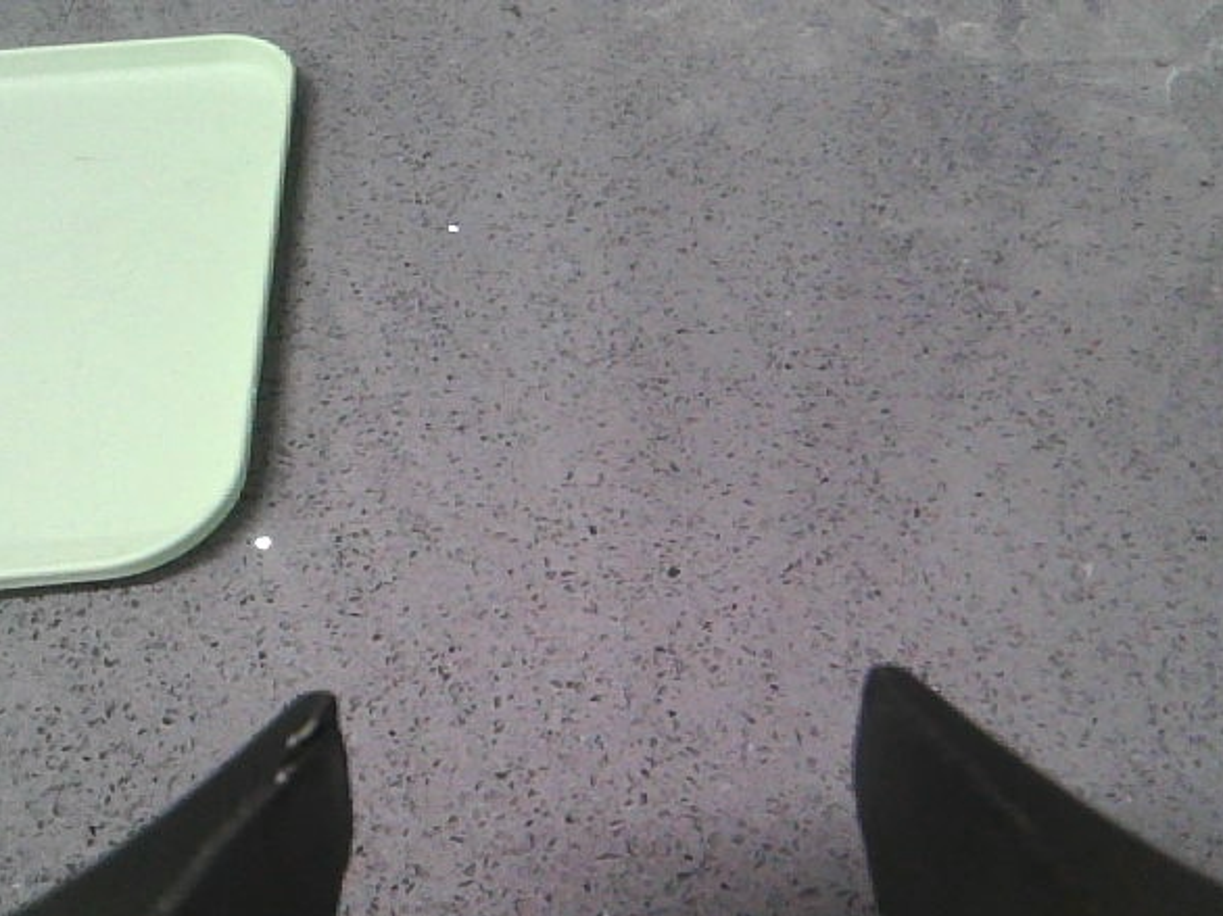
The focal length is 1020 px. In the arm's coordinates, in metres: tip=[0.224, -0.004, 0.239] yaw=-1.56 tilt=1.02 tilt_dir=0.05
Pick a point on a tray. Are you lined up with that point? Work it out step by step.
Tray: pixel (107, 176)
Spot straight below the gripper: below the picture
Error right in the picture ≈ -0.197 m
Error up in the picture ≈ 0.290 m
Picture right, in the arm's axes = (cos(yaw), sin(yaw)) = (cos(-1.56), sin(-1.56)) = (0.011, -1.000)
Picture up, in the arm's axes = (-sin(yaw), cos(yaw)) = (1.000, 0.011)
Move = error right · picture right + error up · picture up = -0.197 · (0.011, -1.000) + 0.290 · (1.000, 0.011) = (0.288, 0.200) m
Target = tip + move = (0.224, -0.004) + (0.288, 0.200) = (0.512, 0.196) m
Distance to move = √(0.288² + 0.200²) = 0.351 m
Lined up (within 0.02 m)? 0.351 ≥ 0.02, so no
